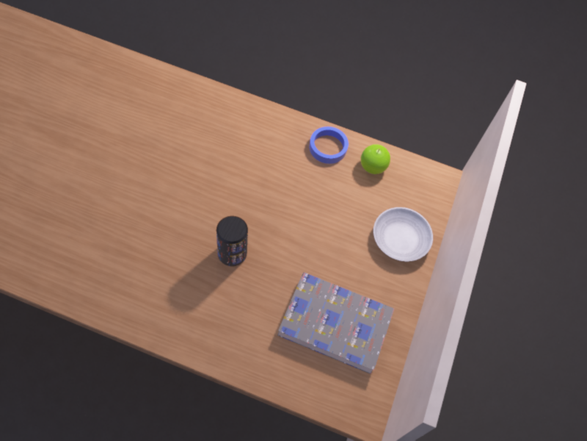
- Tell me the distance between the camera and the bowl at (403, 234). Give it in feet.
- Around 4.7ft
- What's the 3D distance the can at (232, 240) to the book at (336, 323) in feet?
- Around 0.9ft
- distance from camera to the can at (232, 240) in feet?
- Around 4.2ft
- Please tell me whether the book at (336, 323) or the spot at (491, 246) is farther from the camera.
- The spot at (491, 246)
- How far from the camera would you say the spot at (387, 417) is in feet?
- Around 4.1ft
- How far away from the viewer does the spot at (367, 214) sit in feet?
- Around 4.8ft
